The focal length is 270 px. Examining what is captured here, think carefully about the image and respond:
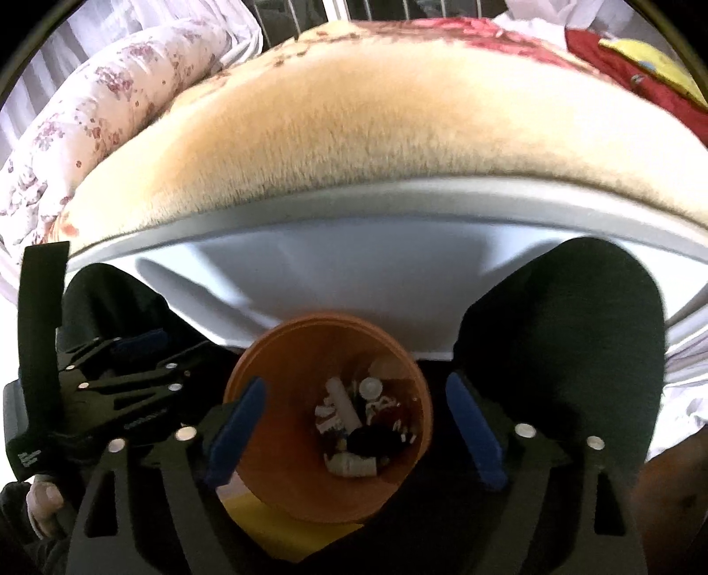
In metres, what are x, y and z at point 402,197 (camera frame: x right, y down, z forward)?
(0.026, -0.061, 0.142)

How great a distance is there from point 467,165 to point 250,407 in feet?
0.473

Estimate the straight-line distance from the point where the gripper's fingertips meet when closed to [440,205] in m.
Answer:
0.106

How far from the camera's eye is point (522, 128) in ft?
0.281

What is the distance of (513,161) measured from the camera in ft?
0.331

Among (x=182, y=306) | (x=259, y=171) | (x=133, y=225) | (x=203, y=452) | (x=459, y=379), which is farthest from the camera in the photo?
(x=182, y=306)

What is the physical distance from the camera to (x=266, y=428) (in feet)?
1.222

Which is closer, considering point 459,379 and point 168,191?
point 459,379

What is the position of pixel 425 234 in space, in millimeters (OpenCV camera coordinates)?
(51, -53, 189)

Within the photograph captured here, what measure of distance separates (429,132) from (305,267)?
0.580ft

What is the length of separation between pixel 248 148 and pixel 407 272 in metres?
0.165

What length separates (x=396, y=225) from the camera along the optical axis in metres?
0.184

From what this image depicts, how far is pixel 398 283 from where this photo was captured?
0.256 m

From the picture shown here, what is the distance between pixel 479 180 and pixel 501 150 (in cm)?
2.6

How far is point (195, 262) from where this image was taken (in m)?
0.263

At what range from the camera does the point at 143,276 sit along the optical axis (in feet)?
1.005

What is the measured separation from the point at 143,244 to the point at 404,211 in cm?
24.4

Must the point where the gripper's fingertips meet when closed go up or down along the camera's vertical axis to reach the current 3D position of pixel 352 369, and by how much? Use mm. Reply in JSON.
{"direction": "down", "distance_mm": 74}

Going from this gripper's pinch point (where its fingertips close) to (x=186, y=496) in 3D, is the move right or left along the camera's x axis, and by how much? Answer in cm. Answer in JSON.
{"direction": "left", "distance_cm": 4.0}

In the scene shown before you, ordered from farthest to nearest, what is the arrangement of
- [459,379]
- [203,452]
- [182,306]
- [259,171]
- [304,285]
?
[182,306] → [304,285] → [259,171] → [459,379] → [203,452]

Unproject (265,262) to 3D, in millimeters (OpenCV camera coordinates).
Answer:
(-88, -43, 250)

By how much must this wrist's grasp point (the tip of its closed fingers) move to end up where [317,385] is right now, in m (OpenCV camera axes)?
(-0.069, 0.101, 0.334)

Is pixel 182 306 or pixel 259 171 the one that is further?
pixel 182 306

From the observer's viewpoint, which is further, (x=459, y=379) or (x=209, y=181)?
(x=209, y=181)

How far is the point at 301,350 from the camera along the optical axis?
14.98 inches

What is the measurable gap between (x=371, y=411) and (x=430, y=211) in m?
0.393

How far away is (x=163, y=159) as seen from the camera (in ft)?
0.431
